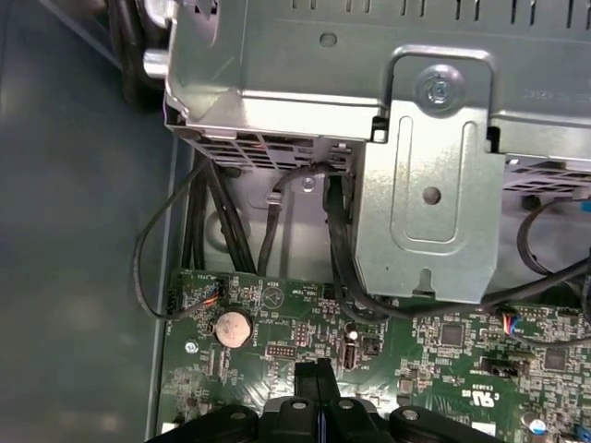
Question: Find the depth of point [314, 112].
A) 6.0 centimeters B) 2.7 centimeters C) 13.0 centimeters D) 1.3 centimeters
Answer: C)

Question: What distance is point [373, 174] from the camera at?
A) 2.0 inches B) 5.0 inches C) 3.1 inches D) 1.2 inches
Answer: B)

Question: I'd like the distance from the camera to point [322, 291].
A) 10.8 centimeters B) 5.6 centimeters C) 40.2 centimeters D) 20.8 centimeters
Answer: D)

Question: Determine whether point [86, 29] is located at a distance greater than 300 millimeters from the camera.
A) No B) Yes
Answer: A)

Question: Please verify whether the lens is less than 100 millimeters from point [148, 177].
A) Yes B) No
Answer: B)

